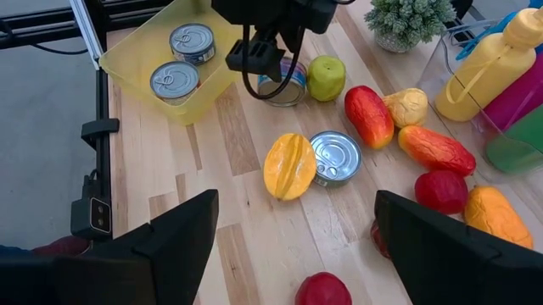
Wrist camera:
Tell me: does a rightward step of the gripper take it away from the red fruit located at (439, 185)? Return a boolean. false
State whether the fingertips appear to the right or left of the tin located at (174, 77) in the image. right
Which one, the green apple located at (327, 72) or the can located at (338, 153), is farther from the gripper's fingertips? the green apple
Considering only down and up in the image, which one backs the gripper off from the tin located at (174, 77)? down
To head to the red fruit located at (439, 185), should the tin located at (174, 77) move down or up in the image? down
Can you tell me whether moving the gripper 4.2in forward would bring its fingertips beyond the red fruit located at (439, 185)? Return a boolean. false
